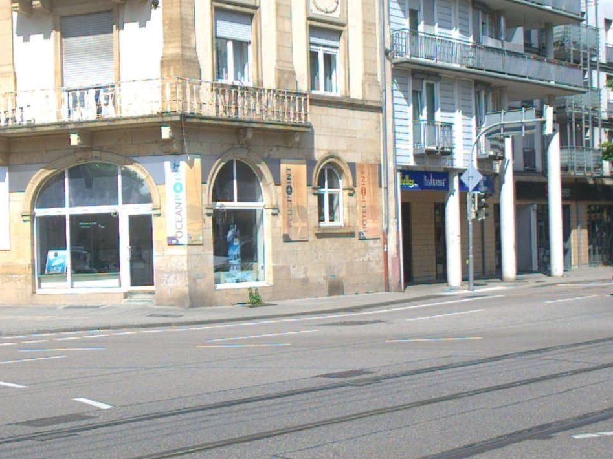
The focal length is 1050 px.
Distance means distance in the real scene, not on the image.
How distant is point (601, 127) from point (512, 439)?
49312mm

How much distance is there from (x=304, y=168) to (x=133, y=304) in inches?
257

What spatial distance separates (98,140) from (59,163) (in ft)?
4.33

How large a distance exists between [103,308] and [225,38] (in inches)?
305

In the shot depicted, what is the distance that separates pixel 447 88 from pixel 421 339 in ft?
70.1

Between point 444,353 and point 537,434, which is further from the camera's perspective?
point 444,353

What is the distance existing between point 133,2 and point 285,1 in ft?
15.7

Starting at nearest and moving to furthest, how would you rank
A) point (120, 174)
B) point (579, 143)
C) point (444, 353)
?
1. point (444, 353)
2. point (120, 174)
3. point (579, 143)

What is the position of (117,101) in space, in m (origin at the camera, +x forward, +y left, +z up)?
(26.29, 4.80, 3.11)

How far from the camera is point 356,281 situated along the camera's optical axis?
31984 mm

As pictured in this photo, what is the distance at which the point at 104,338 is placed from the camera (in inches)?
770

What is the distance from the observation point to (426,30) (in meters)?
35.8

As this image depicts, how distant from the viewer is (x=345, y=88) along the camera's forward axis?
31989 millimetres

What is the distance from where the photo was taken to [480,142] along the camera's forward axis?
38527 millimetres

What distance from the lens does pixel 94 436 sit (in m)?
8.30

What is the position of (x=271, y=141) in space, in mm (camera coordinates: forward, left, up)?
(29290, 987, 2364)

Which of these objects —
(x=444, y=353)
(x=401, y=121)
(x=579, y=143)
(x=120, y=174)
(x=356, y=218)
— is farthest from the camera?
(x=579, y=143)

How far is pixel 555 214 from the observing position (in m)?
42.9

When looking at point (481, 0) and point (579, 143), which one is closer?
point (481, 0)

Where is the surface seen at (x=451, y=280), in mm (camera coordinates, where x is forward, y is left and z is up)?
(37163, -5031, -1690)

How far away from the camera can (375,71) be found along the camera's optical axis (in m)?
33.1

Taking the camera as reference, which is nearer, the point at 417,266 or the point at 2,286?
the point at 2,286

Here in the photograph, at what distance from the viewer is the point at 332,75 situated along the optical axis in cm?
3236
